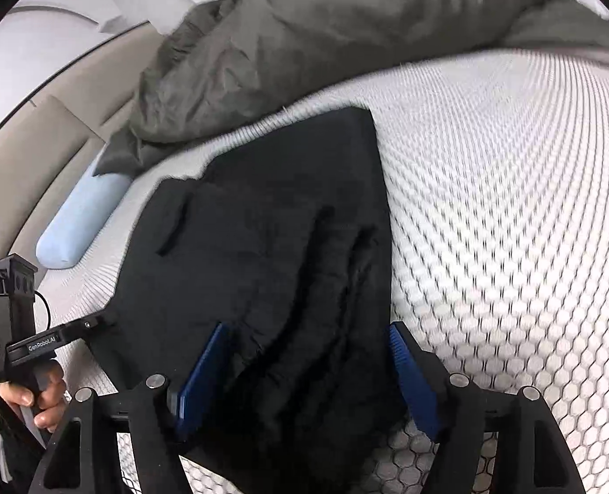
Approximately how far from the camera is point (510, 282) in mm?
116

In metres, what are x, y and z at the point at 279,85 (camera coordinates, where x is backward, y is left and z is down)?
(-0.421, 0.045, -0.287)

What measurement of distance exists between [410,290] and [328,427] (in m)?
0.087

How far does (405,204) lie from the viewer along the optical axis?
0.185 metres

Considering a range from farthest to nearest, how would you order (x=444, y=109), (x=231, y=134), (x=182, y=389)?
(x=231, y=134) → (x=444, y=109) → (x=182, y=389)

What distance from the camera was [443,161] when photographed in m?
0.193

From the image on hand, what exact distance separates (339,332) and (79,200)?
0.933 m

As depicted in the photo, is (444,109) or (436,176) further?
(444,109)

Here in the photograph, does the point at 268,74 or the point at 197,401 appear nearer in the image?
the point at 197,401

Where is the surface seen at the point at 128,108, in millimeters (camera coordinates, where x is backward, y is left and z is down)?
(-1101, 943, -762)

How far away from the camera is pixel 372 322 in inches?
5.15

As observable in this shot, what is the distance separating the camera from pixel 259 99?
17.75 inches

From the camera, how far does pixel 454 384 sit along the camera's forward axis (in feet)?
0.220

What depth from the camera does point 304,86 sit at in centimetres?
42.0

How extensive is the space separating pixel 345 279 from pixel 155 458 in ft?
0.403

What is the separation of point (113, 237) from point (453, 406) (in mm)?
668

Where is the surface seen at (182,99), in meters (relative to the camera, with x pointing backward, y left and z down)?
(-0.528, 0.286, -0.351)

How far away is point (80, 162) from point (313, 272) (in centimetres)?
137.5

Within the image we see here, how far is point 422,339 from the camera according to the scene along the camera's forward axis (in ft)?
0.413

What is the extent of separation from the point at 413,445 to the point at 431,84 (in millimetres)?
379

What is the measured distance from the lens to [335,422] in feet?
0.342

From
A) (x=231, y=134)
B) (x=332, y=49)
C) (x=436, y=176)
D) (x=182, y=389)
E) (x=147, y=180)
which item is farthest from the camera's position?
(x=147, y=180)
